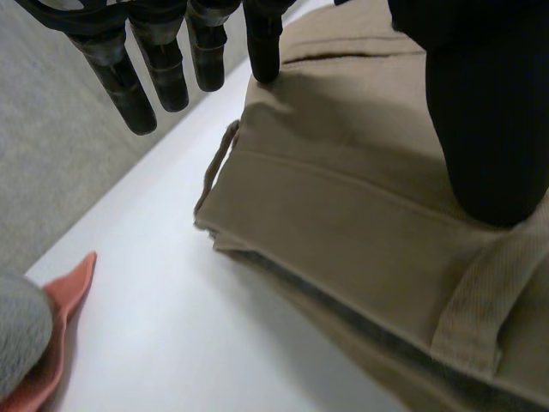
Seen from the camera, the surface at [150, 90] lies at a depth of 23.3 in.
Seen from the camera, the surface at [148, 189] lies at a depth of 17.7 in.
Seen from the camera, the surface at [82, 336] lies at a depth of 11.0 in.
Seen from the camera, the surface at [97, 247] lies at a depth of 16.1 in.
Seen from the camera, the surface at [5, 219] lies at a depth of 20.0 in.
Seen from the camera, the surface at [166, 229] lies at a depth of 13.0 in.
The surface at [148, 189] and the surface at [82, 336] sit about 8.5 in from each other.
